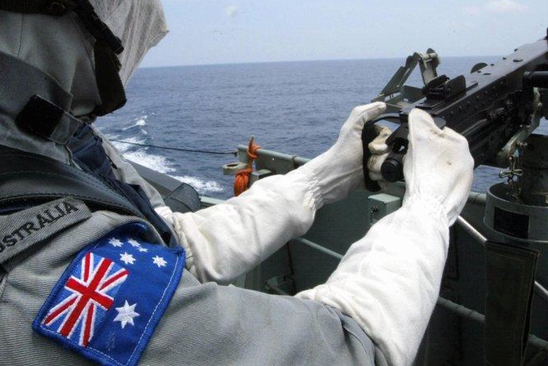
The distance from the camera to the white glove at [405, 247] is 84.2 centimetres.
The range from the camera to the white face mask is 88.4 centimetres.
